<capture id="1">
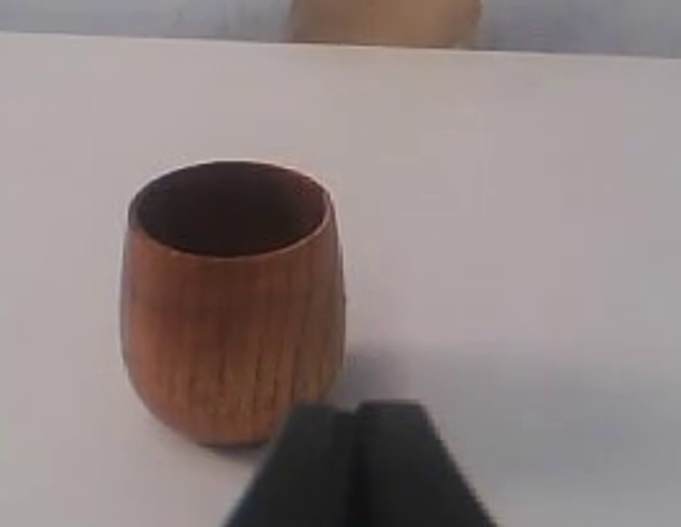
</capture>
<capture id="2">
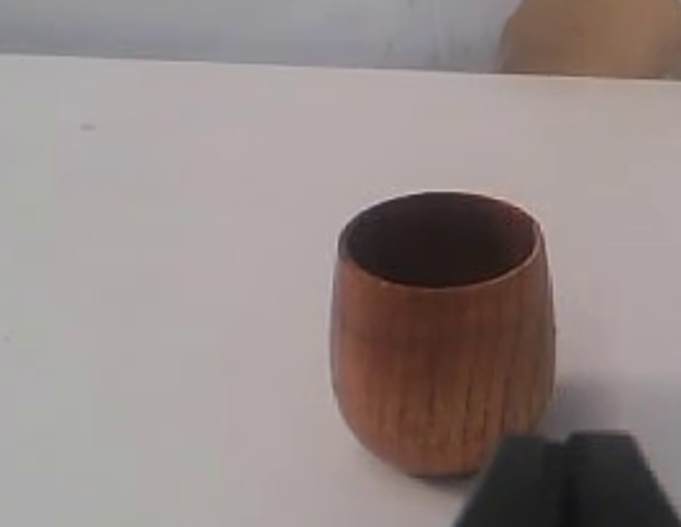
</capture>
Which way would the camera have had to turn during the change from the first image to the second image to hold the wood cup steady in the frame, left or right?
right
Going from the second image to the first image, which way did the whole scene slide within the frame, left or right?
left
